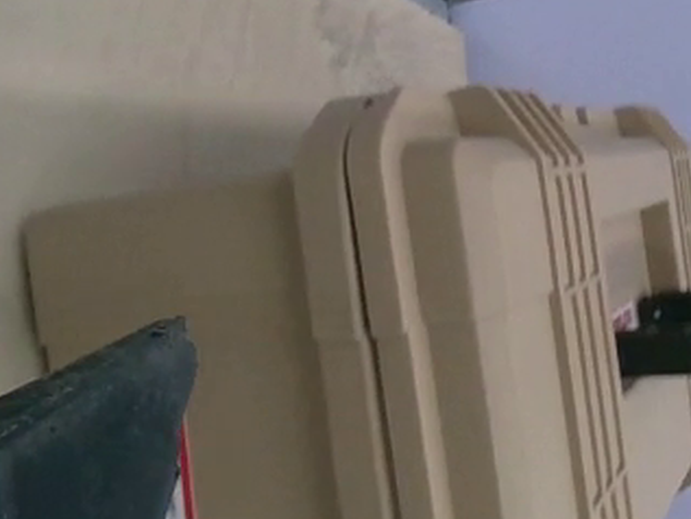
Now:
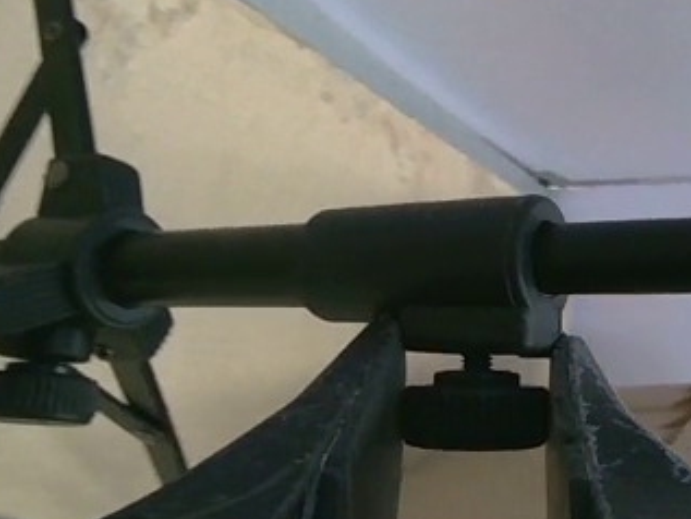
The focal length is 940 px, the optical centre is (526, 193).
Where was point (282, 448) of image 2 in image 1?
on the gripper
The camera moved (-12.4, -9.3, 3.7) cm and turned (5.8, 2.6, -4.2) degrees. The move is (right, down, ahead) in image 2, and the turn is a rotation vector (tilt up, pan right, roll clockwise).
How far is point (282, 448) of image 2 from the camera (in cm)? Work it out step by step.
Same point in image 1: it moves with the camera, so can't triangulate
Depth by eye ~ 9.3 cm
